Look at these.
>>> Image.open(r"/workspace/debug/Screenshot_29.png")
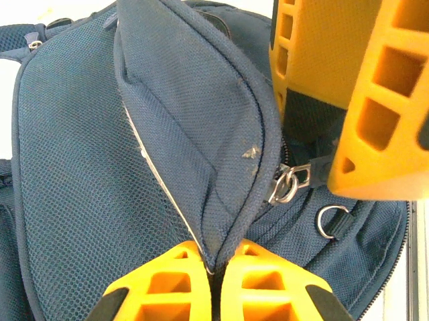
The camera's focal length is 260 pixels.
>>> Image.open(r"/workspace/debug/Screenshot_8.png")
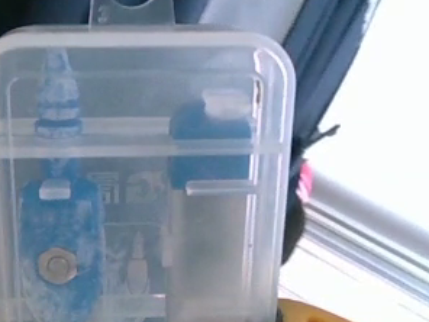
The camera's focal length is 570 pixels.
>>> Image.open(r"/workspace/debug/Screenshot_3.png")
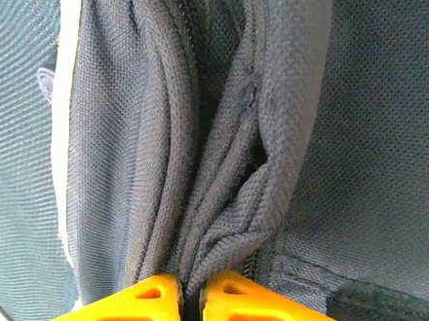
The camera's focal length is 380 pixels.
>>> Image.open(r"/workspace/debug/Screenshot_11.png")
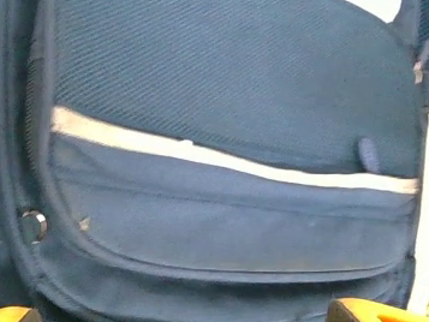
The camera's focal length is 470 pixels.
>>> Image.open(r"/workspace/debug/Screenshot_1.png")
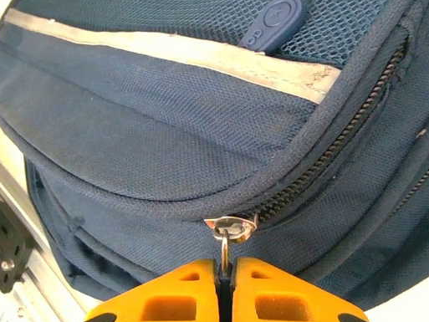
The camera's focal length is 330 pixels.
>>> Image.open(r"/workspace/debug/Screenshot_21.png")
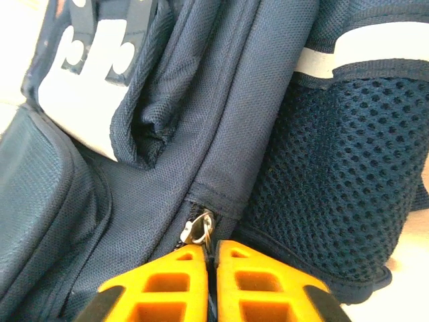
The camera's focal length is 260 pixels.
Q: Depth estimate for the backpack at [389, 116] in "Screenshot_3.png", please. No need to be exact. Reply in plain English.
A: The estimated depth of the backpack at [389, 116] in "Screenshot_3.png" from the camera is 99mm.
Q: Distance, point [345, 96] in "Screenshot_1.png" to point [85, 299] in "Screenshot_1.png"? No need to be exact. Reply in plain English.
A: A string stretched from point [345, 96] in "Screenshot_1.png" to point [85, 299] in "Screenshot_1.png" would measure 301mm.
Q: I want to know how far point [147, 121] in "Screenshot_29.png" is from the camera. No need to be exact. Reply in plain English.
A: From the lens, point [147, 121] in "Screenshot_29.png" is about 108mm away.
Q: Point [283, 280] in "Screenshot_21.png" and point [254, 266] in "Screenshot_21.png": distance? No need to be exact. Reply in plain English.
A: Measured point to point, point [283, 280] in "Screenshot_21.png" and point [254, 266] in "Screenshot_21.png" are 9mm apart.
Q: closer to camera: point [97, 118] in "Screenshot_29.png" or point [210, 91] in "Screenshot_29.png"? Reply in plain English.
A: Of point [97, 118] in "Screenshot_29.png" and point [210, 91] in "Screenshot_29.png", the one in front from the camera's view is point [210, 91] in "Screenshot_29.png".
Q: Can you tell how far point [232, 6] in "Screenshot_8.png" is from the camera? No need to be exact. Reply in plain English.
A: Measured from the camera, point [232, 6] in "Screenshot_8.png" is 188mm away.
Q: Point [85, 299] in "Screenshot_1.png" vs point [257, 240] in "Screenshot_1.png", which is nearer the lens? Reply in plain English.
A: Measured from the camera, the closer of point [85, 299] in "Screenshot_1.png" and point [257, 240] in "Screenshot_1.png" is point [257, 240] in "Screenshot_1.png".
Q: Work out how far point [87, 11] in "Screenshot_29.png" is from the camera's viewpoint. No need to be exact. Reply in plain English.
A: The z-distance from the camera to point [87, 11] in "Screenshot_29.png" is 355mm.
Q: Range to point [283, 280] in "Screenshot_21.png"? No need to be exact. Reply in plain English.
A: The z-distance from the camera to point [283, 280] in "Screenshot_21.png" is 66mm.
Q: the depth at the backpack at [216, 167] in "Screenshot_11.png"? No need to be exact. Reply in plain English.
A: The camera is separated from the backpack at [216, 167] in "Screenshot_11.png" by 200mm.
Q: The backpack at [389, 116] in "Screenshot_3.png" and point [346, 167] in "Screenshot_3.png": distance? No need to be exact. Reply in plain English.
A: The segment joining the backpack at [389, 116] in "Screenshot_3.png" and point [346, 167] in "Screenshot_3.png" has a length of 18mm.
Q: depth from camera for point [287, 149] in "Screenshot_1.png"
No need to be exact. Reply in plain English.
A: The depth of point [287, 149] in "Screenshot_1.png" is 88mm.
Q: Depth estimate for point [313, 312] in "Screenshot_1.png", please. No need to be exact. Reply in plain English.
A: The estimated depth of point [313, 312] in "Screenshot_1.png" from the camera is 63mm.
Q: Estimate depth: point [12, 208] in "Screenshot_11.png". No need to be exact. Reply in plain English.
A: In camera coordinates, point [12, 208] in "Screenshot_11.png" has a depth of 165mm.
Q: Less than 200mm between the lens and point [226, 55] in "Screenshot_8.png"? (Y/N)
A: Y
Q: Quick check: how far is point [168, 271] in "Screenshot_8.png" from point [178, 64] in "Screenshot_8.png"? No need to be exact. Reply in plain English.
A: Point [168, 271] in "Screenshot_8.png" and point [178, 64] in "Screenshot_8.png" are 29mm apart.
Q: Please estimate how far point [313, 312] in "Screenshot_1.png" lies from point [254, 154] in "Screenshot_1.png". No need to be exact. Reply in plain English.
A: The distance of point [313, 312] in "Screenshot_1.png" from point [254, 154] in "Screenshot_1.png" is about 45mm.
